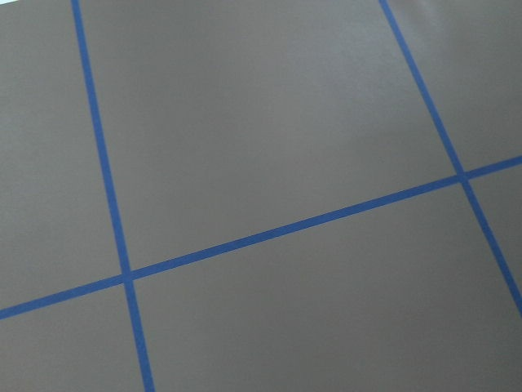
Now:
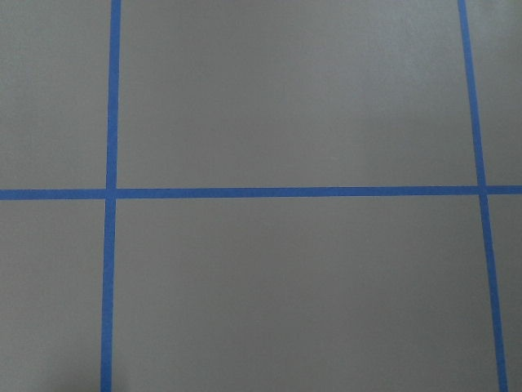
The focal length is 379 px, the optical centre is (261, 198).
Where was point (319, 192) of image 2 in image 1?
[313, 222]
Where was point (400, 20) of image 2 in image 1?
[341, 51]
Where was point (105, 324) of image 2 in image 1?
out of view
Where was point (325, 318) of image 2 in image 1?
[353, 338]
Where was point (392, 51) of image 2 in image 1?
[342, 79]
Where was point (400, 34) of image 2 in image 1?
[345, 63]
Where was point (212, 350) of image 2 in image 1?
out of view
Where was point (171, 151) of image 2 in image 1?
[171, 223]
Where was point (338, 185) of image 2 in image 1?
[329, 211]
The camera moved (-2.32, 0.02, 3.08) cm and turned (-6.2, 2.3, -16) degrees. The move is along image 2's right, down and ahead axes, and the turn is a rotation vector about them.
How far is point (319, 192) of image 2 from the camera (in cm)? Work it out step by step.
Match in image 1: (313, 222)
Lens distortion: small
With the camera's turn undone = (313, 222) rotated by (6.2, -2.3, 16) degrees = (295, 193)
Shift in x = 295 − 319 = -24 px
Pixels from centre = 295 − 261 = 34 px
Depth = (focal length × move right − pixels from centre × move ahead) / shift = (379 × (-2.32) − 34 × 3.08) / (-24) = (-879.28 − 104.72) / (-24) = -984 / (-24) = 41.0 cm
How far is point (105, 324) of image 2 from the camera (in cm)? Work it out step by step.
Match in image 1: out of view, so can't triangulate
Depth by eye ≈ 36.4 cm
